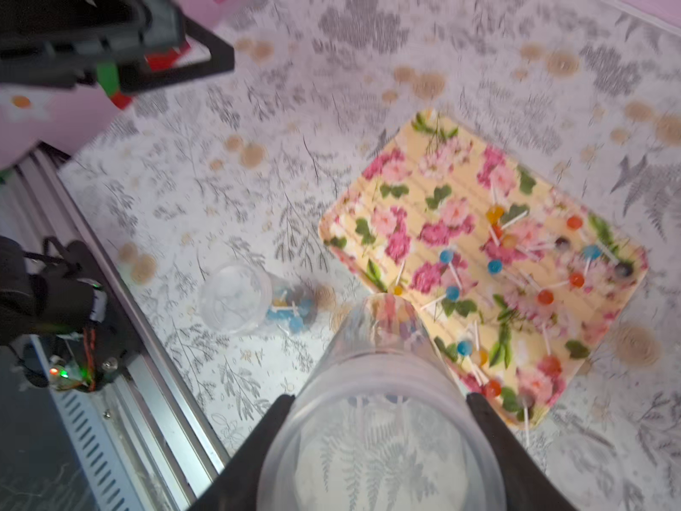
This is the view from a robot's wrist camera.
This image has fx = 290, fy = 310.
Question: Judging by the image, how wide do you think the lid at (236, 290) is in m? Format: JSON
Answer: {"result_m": 0.059}

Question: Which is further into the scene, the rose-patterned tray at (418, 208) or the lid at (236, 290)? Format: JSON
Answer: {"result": "rose-patterned tray"}

